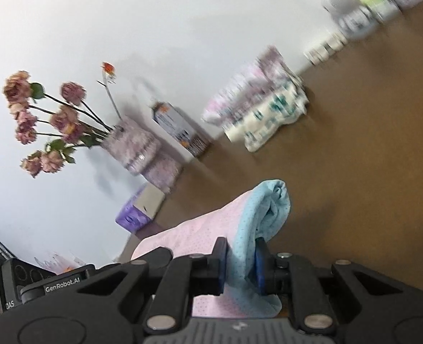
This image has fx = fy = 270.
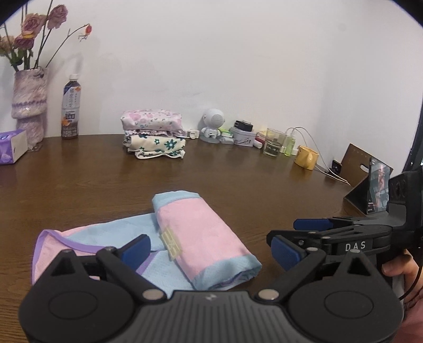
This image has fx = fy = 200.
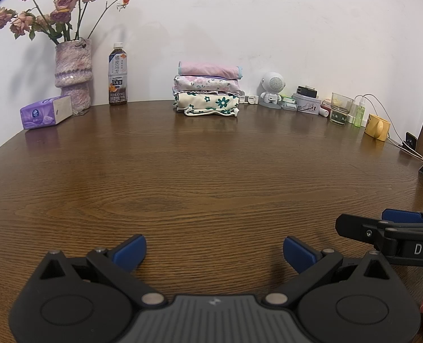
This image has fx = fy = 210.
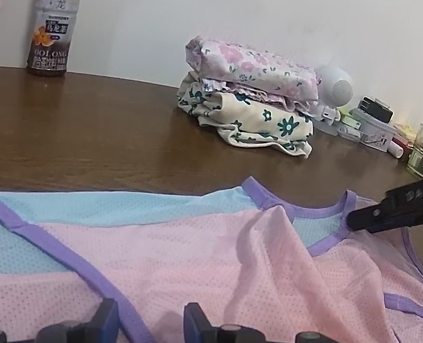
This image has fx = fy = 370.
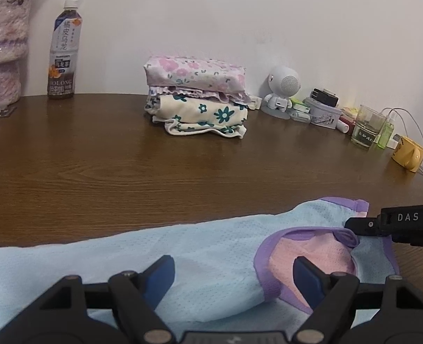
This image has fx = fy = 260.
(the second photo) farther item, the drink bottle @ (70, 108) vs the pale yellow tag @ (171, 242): the drink bottle
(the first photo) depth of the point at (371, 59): 14.3 inches
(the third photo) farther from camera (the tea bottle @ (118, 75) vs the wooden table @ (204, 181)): the tea bottle
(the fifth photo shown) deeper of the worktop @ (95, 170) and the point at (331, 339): the worktop @ (95, 170)
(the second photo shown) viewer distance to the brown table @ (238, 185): 18.6 inches
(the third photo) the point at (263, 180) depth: 10.1 inches
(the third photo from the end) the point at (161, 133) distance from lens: 15.1 inches
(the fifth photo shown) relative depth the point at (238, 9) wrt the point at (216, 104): 5.0 inches
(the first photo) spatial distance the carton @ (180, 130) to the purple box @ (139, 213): 9.9 inches
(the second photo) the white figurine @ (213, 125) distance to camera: 29.0 inches
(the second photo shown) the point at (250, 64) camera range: 28.3 inches
